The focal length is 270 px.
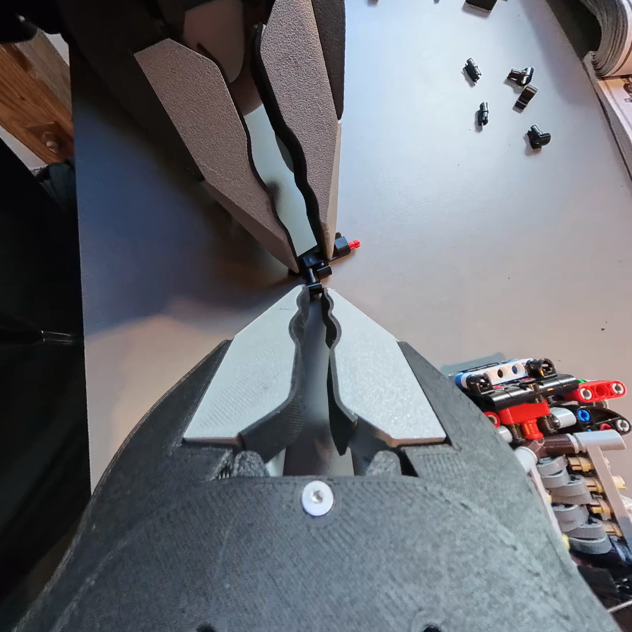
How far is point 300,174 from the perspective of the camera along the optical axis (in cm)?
12.7

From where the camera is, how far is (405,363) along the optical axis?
3.39 inches

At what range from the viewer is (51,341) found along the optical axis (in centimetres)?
15.6

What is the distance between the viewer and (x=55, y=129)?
748mm

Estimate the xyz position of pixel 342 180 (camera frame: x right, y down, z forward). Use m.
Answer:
(0.017, -0.089, 0.174)

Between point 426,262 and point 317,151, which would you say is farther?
point 426,262

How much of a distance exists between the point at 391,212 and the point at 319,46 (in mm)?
91

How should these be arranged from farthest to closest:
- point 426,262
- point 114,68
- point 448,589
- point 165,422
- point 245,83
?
point 426,262
point 245,83
point 114,68
point 165,422
point 448,589

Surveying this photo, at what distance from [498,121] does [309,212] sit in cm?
16.7

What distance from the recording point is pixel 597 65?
0.199 meters

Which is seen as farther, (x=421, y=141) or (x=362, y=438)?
(x=421, y=141)

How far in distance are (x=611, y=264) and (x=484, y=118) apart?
5.00 inches

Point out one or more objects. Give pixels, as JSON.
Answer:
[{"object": "short black pin", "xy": [314, 282]}]

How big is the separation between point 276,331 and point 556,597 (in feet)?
0.286

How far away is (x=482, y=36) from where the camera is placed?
0.208m

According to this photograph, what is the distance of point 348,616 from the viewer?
0.122 ft

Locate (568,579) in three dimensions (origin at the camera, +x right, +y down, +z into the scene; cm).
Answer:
(4.2, 4.3, 4.4)

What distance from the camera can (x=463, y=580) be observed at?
0.041 meters
